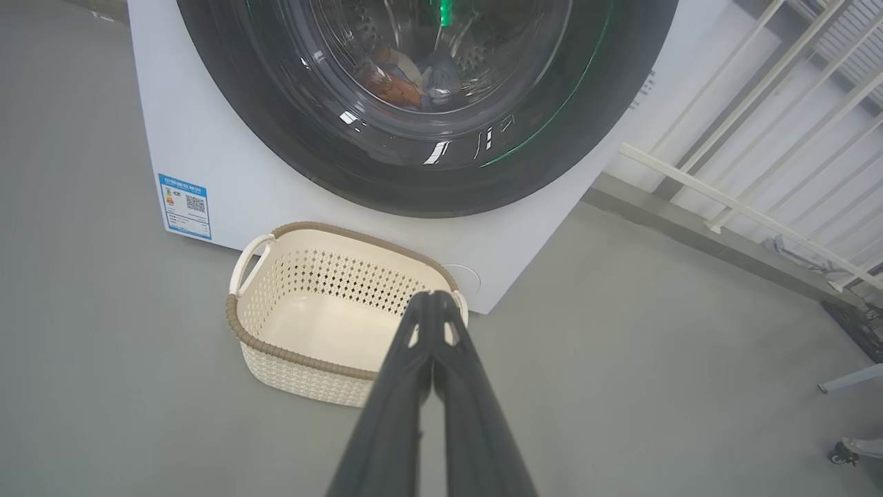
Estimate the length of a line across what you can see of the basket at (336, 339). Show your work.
Physical size ~ 23.4 cm
Endpoints: (318, 399), (368, 236)
Size in the image = sqrt((368 - 318)**2 + (399 - 236)**2) = 170 px
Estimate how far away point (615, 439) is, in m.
0.575
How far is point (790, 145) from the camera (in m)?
1.239
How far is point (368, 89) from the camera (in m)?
0.447
